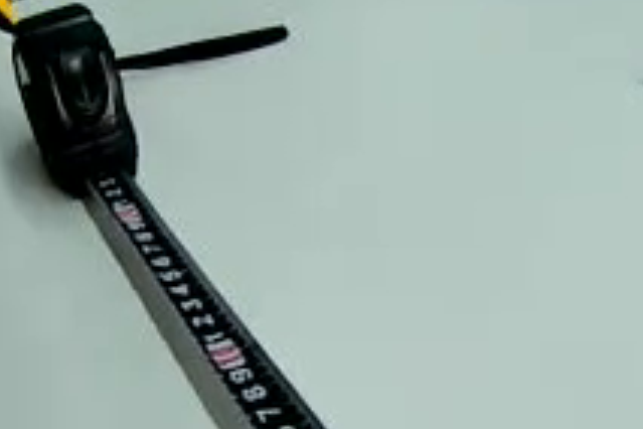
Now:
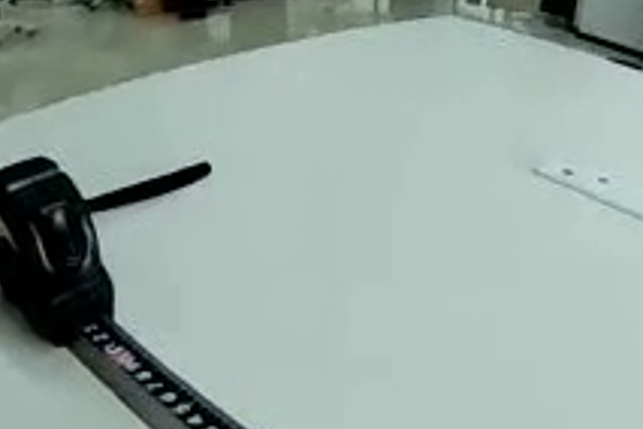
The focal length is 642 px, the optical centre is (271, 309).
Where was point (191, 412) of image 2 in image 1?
[180, 281]
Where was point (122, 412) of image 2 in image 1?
[116, 274]
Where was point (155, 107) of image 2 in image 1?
out of view
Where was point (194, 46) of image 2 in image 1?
out of view
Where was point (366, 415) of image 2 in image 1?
[377, 315]
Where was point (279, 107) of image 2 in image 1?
out of view
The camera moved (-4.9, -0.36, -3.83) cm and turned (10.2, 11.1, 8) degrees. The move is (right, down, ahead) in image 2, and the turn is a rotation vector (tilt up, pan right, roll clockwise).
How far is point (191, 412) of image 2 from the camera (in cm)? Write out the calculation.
In image 1: (180, 281)
Lens distortion: small
With the camera's turn undone = (180, 281) rotated by (-10.2, -11.1, -8) degrees = (51, 420)
Disparity in x = 51 − 191 = -140 px
Pixels from centre = 51 − 271 = -220 px
Depth = (focal length × move right − pixels from centre × move ahead) ÷ disparity = (642 × (-4.9) − (-220) × (-3.83)) ÷ (-140) = (-3145.8 − 842.6) ÷ (-140) = -3988.4 ÷ (-140) = 28.5 cm
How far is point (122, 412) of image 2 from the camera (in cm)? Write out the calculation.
In image 1: (116, 274)
Lens distortion: small
With the camera's turn undone = (116, 274) rotated by (-10.2, -11.1, -8) degrees = (-21, 423)
Disparity in x = -21 − 122 = -143 px
Pixels from centre = -21 − 271 = -292 px
Depth = (focal length × move right − pixels from centre × move ahead) ÷ disparity = (642 × (-4.9) − (-292) × (-3.83)) ÷ (-143) = (-3145.8 − 1118.36) ÷ (-143) = -4264.16 ÷ (-143) = 29.8 cm
